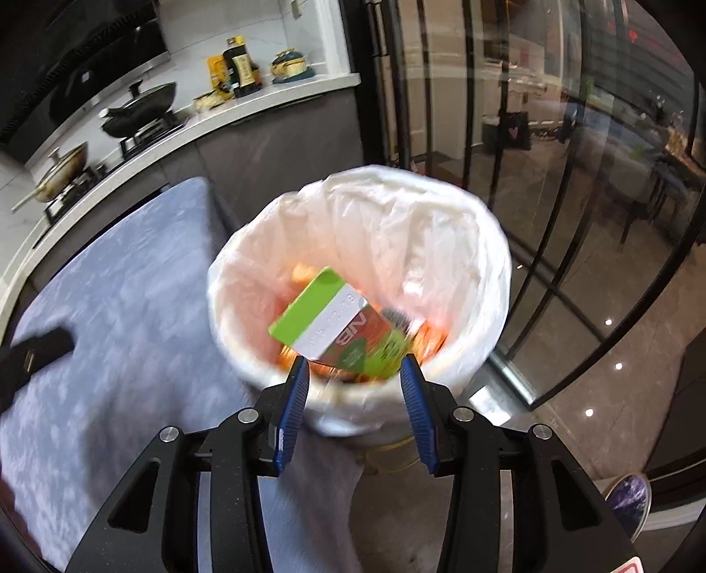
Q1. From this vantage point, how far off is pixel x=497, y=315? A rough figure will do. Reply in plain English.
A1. Pixel x=497, y=315 appears at a camera distance of 16cm.

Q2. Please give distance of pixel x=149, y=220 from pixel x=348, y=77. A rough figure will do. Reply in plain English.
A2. The real-world distance between pixel x=149, y=220 and pixel x=348, y=77 is approximately 69cm.

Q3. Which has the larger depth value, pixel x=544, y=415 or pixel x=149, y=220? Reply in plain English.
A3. Comparing pixel x=149, y=220 and pixel x=544, y=415, the more distant object is pixel x=544, y=415.

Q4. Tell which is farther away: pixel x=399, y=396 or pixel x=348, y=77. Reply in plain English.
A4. Between pixel x=399, y=396 and pixel x=348, y=77, the one lying at greater depth is pixel x=348, y=77.

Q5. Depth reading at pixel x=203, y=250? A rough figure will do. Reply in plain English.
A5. Pixel x=203, y=250 sits 26cm from the camera.

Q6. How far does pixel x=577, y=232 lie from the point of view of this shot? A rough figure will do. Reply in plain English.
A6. The distance from the camera to pixel x=577, y=232 is 40cm.

